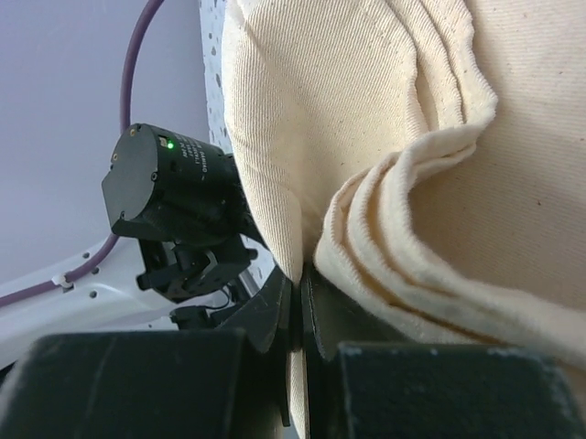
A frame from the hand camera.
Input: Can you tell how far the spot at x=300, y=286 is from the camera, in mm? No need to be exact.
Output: 115 mm
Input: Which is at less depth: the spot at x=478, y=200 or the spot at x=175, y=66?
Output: The spot at x=478, y=200
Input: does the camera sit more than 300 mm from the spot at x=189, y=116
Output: Yes
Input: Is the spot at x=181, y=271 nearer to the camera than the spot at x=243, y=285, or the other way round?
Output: The spot at x=181, y=271
